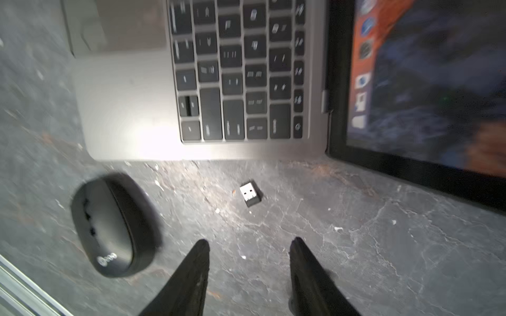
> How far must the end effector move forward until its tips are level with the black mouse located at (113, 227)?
5.2 centimeters.
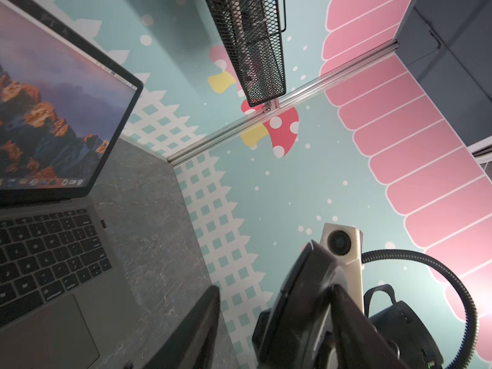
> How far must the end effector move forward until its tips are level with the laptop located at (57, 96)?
19.4 centimeters.
